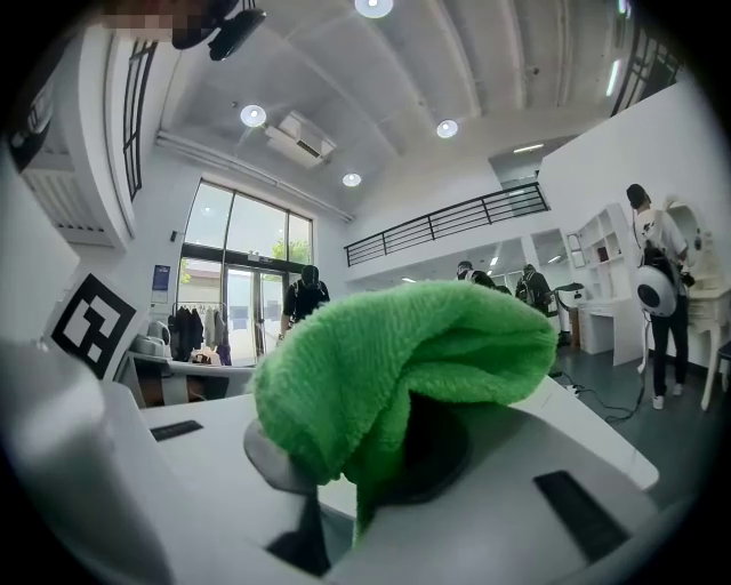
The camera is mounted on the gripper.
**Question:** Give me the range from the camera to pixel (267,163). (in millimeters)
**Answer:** 3672

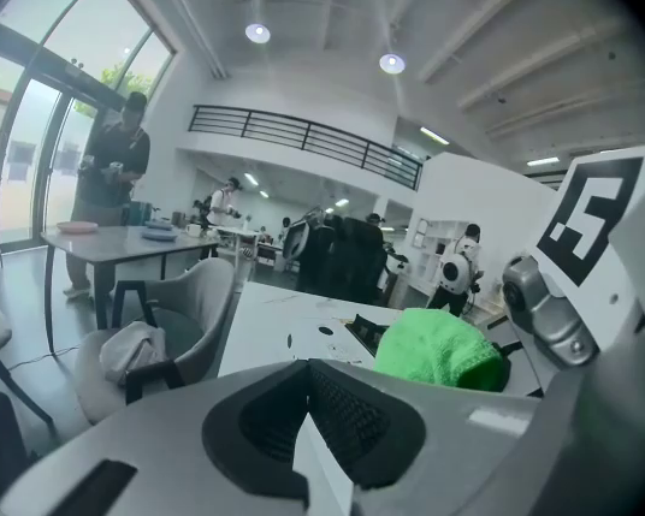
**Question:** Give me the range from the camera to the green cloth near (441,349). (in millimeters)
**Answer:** 89

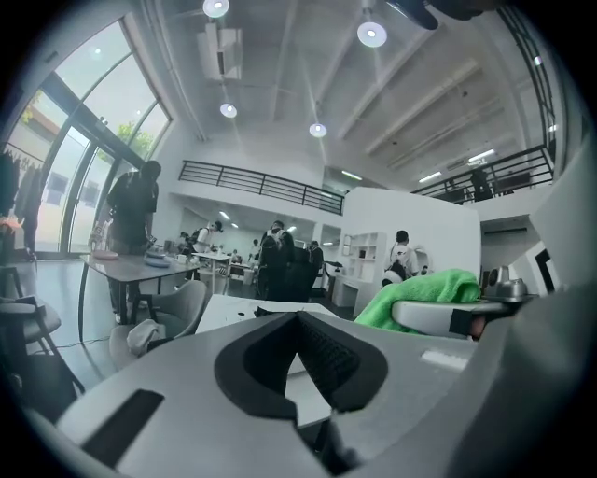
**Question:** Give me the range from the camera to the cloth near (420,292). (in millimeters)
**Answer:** 119

